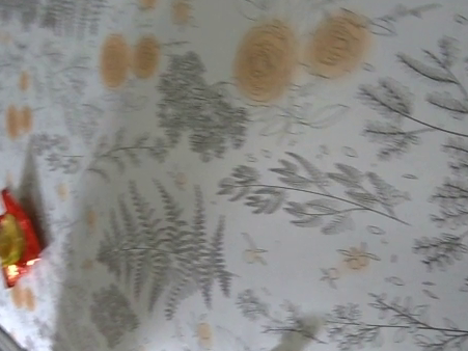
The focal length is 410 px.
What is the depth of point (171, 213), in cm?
27.5
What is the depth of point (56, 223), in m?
0.40
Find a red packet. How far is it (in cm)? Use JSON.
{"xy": [14, 242], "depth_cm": 44.0}
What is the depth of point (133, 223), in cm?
30.7
